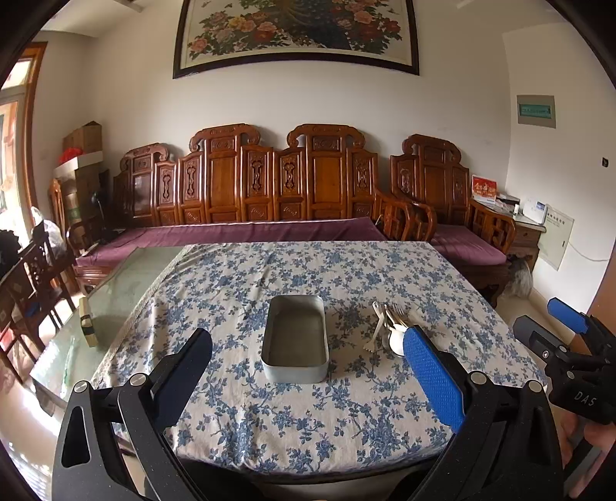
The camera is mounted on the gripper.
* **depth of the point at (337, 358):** 17.7 in
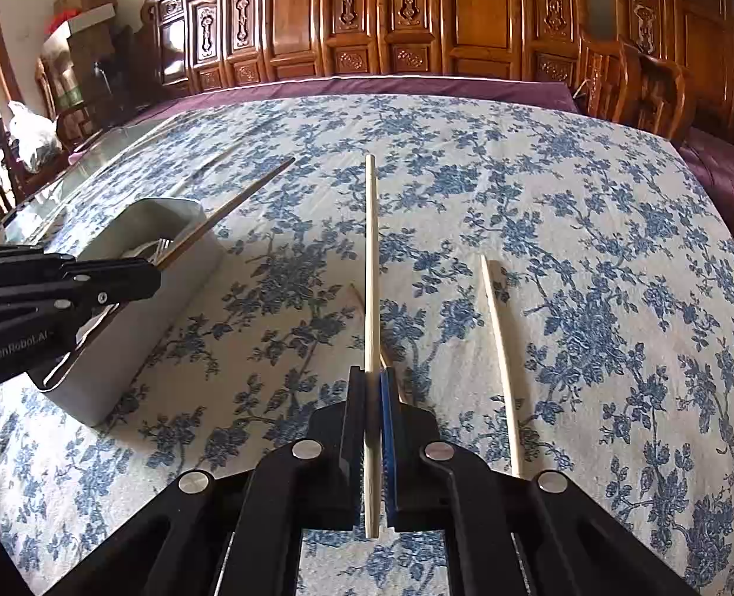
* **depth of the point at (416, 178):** 14.3 in
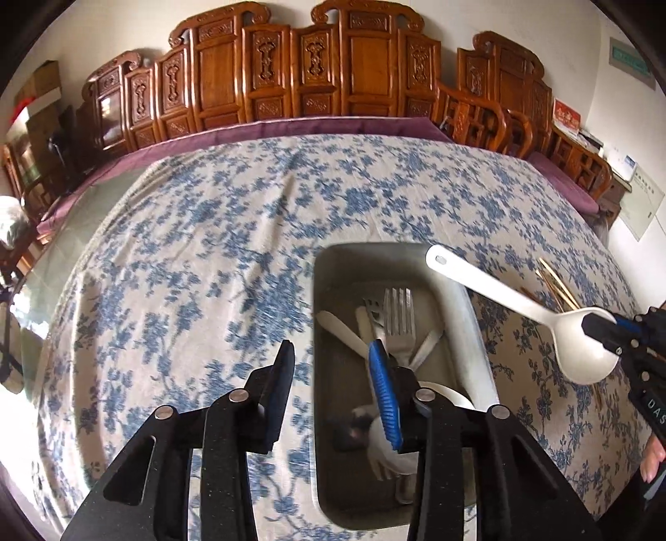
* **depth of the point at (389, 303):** 8.4 in
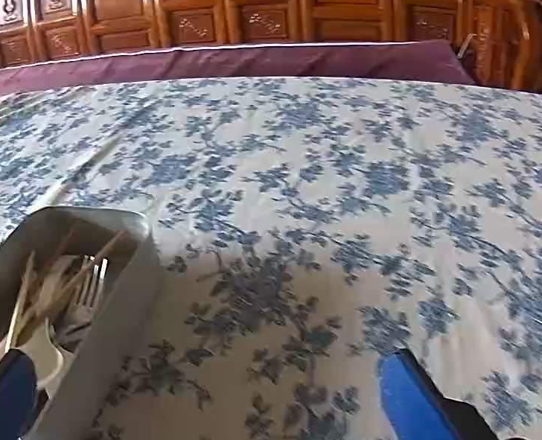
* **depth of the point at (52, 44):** 54.4 in
